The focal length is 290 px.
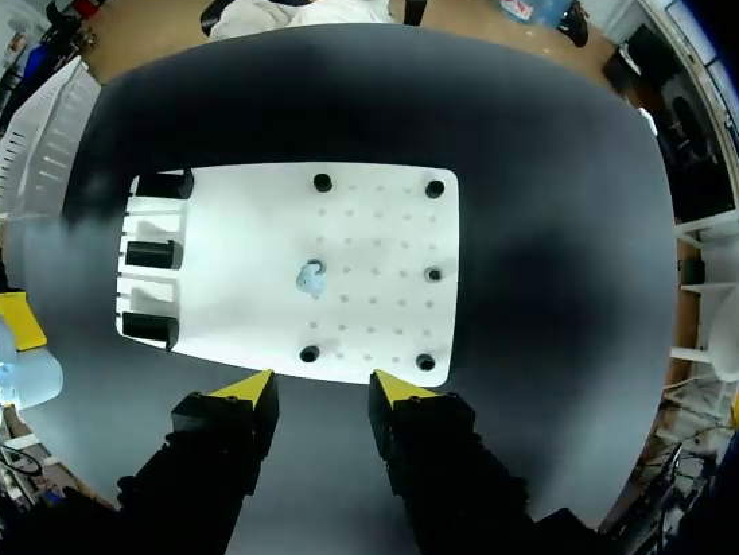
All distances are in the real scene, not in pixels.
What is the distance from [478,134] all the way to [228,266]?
0.232m

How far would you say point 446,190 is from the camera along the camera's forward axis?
200 mm

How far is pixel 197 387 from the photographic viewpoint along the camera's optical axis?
0.198 metres

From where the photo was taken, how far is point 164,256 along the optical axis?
0.172 meters

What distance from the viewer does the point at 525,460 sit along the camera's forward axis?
20.0 centimetres

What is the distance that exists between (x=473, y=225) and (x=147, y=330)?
10.51 inches

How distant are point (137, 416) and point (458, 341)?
0.317 meters

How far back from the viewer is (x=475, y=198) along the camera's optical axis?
20.7 centimetres

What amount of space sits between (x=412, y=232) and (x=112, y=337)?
0.305m

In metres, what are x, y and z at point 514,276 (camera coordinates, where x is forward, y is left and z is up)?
(0.205, -0.116, 0.000)

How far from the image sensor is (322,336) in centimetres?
19.5

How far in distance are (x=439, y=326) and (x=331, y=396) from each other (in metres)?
0.094

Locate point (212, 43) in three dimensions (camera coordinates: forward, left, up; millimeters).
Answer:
(213, 176, 282)

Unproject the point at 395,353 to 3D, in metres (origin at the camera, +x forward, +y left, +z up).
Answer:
(0.195, -0.019, -0.053)

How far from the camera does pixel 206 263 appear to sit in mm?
196

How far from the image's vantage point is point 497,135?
210 millimetres

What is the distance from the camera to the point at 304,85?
0.210 m

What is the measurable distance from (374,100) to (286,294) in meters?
0.176
